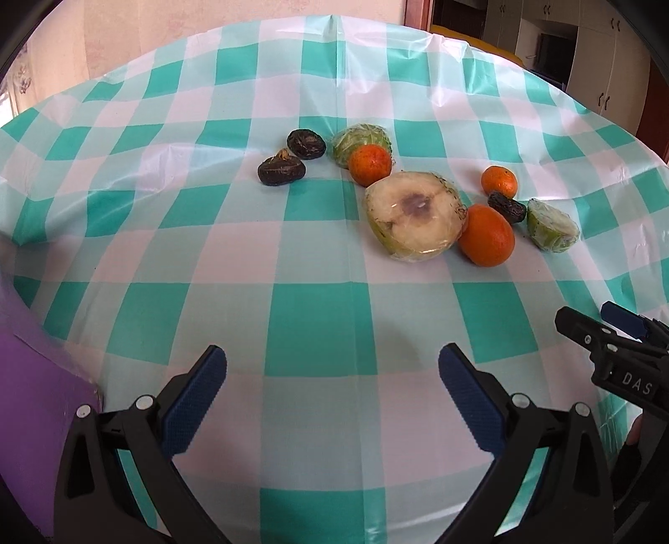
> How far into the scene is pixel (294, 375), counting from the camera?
121 mm
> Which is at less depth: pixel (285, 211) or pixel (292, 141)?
pixel (285, 211)
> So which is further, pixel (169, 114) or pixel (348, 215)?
pixel (169, 114)
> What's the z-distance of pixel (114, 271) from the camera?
155 mm
